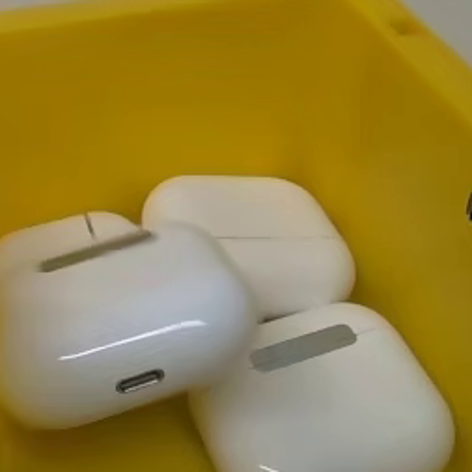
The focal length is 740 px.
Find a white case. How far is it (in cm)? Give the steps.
Position in the image: (327, 426)
Endpoints: (211, 458), (424, 373)
Size in pixels = √((424 - 211)² + (458 - 373)²) = 229 px
Real size ≈ 5.2 cm
Distance from the camera = focal length · real size / size in pixels = 740 · 5.2 / 229 = 16.8 cm
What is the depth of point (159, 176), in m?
0.206
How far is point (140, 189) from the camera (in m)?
0.207
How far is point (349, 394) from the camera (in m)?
0.158
